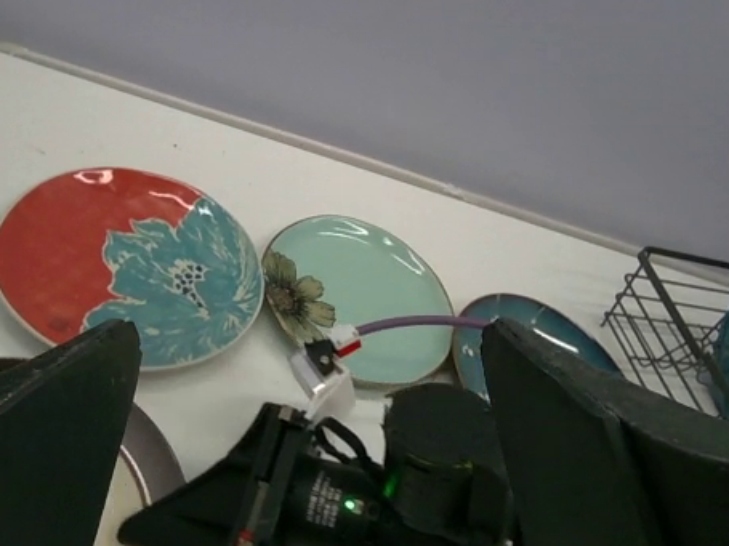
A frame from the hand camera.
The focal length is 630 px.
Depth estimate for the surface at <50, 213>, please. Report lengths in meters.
Approximately 0.49 meters.
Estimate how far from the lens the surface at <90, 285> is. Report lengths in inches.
It's 19 inches away.
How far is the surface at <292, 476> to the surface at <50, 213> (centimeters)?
It comes to 30 centimeters.
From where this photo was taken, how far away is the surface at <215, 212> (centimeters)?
Looks like 57 centimeters.
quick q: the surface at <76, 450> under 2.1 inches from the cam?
No
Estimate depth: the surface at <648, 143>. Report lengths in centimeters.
Maybe 79 centimeters.
